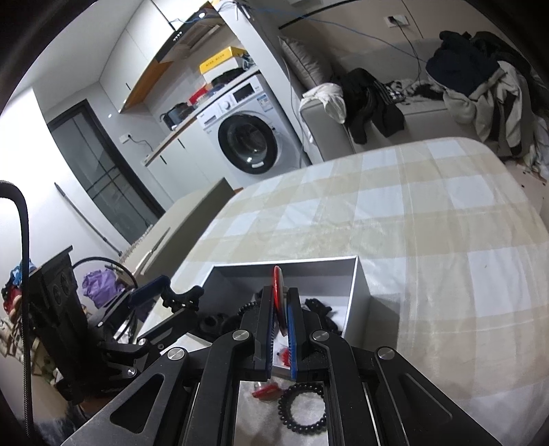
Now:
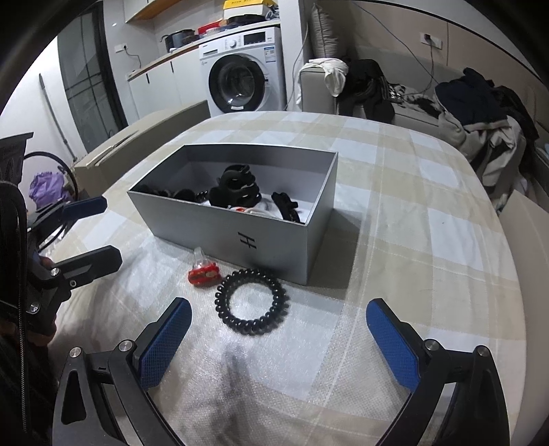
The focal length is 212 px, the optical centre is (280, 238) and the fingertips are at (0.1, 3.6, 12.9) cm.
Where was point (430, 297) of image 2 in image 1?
[473, 368]
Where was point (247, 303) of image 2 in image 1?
[305, 410]
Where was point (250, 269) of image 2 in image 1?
[303, 383]
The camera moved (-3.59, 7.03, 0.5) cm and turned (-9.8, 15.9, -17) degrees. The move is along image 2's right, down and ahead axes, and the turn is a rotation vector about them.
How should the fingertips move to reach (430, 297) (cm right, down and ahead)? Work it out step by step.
Same point in image 1: (473, 368)
Lens distortion: too large to triangulate
Depth ≈ 13.6 cm
Right of the camera ≈ 12.2 cm
Down from the camera ≈ 4.8 cm
Offset = (right, down, depth) − fingertips = (12.2, 4.8, 13.6) − (0.1, 3.6, 12.9) = (12.1, 1.2, 0.7) cm
If I closed now, would that point be between the fingertips? no
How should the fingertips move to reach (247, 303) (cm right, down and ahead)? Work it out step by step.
Same point in image 1: (305, 410)
Lens distortion: too large to triangulate
Depth ≈ 15.2 cm
Right of the camera ≈ -2.5 cm
Down from the camera ≈ 4.9 cm
Offset = (right, down, depth) − fingertips = (-2.5, 4.9, 15.2) − (0.1, 3.6, 12.9) = (-2.6, 1.3, 2.3) cm
If I closed now, would that point be between the fingertips? no
